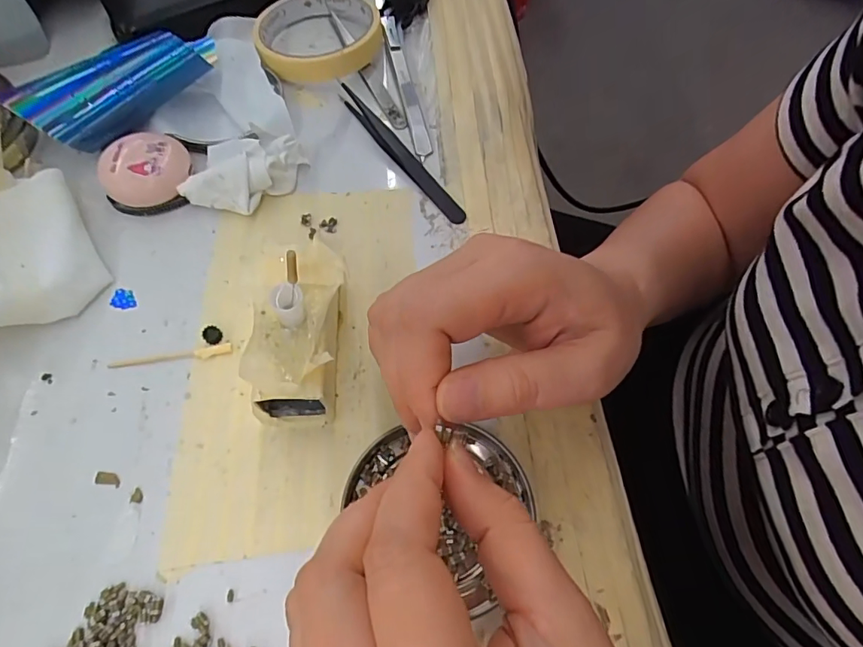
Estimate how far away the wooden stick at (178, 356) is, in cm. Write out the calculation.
Edges: (110, 369), (233, 346)
True size across the line of sight ~ 6.2 cm
Size in the image = sqrt((233 - 110)**2 + (369 - 346)**2) = 125 px
Focal length ~ 500 px
Depth = focal length * true size / size in the image = 500 * 6.2 / 125 = 24.8 cm
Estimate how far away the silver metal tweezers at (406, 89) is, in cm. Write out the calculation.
Edges: (386, 16), (425, 158)
True size across the line of sight ~ 10.1 cm
Size in the image = sqrt((425 - 386)**2 + (158 - 16)**2) = 147 px
Depth = focal length * true size / size in the image = 500 * 10.1 / 147 = 34.4 cm
